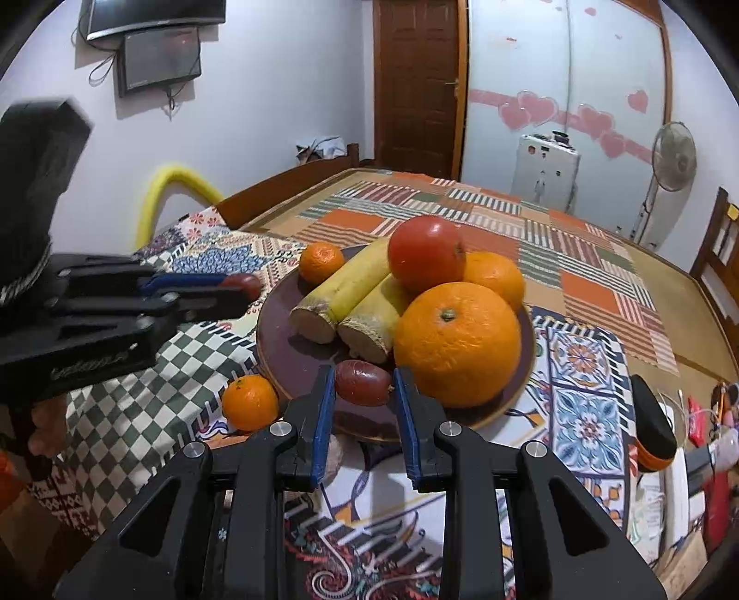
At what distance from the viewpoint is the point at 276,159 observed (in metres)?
1.615

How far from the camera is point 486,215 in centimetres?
85.8

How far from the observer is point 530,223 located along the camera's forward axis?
831 mm

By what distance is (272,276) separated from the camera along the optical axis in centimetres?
27.9

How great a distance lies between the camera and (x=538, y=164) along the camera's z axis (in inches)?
48.03

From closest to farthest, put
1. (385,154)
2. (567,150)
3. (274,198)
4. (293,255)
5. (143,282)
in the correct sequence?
(143,282), (293,255), (274,198), (567,150), (385,154)

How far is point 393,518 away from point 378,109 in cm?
296.2

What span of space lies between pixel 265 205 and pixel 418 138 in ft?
6.812

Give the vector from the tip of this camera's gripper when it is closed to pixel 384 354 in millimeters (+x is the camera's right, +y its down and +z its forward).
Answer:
(12, -10, 30)

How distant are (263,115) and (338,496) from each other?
1.851 metres

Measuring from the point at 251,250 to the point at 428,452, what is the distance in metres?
0.318

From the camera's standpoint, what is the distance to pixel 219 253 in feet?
1.067

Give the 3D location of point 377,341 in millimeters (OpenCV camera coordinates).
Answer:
(9, 19, 157)

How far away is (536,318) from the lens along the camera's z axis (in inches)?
8.76

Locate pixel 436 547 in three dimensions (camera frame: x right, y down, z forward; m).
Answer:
(0.037, 0.117, 0.099)

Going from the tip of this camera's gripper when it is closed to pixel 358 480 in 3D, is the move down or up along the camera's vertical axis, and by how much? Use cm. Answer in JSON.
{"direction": "down", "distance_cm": 5.3}

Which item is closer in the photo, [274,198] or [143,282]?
[143,282]

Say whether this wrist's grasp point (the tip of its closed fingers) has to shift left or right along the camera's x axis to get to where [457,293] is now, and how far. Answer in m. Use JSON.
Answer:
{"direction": "right", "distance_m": 0.046}

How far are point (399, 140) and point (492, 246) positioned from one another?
2.235 meters

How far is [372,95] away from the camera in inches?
86.86

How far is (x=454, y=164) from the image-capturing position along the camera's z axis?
1.777m

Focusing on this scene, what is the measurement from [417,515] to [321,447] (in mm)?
84

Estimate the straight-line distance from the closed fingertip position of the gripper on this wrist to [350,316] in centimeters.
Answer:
5.0

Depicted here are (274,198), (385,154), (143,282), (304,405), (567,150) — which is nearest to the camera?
(304,405)

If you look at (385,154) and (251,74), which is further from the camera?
(385,154)

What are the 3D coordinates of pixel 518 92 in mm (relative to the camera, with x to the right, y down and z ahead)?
(1030, -1402, 1252)

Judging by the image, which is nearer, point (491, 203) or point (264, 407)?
point (264, 407)
